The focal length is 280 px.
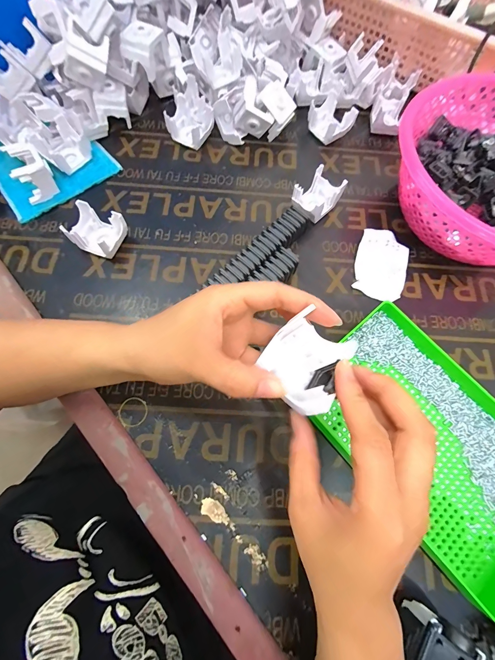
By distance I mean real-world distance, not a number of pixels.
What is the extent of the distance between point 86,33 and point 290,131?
0.941ft

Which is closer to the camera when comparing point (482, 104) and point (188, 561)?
point (188, 561)

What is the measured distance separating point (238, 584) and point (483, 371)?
0.341 metres

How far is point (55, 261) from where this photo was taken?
349 millimetres

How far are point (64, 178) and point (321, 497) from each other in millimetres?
475

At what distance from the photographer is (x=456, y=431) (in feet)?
0.949

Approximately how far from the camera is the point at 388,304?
12.13 inches

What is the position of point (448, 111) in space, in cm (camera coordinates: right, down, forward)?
(26.4, -28.6, 37.2)

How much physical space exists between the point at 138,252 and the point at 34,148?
183 mm

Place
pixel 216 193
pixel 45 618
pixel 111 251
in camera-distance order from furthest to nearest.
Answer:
pixel 216 193
pixel 111 251
pixel 45 618

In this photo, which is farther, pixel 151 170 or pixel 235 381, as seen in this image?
pixel 151 170

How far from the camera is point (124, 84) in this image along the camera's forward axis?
15.54 inches

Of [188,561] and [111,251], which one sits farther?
[111,251]

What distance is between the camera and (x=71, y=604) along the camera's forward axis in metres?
0.203

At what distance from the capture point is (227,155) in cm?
42.1

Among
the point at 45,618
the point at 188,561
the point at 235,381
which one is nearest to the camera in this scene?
the point at 235,381

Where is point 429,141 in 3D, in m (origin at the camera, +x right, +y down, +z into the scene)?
(0.239, -0.247, 0.373)

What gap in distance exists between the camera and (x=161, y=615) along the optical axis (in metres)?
0.235

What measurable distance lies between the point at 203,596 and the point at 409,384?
27.8 cm

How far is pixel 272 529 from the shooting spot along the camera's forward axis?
26.8 centimetres

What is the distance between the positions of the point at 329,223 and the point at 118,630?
45.3 cm

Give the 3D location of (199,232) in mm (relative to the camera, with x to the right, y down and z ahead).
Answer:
(-63, -128, 373)

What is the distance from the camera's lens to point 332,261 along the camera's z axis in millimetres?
369
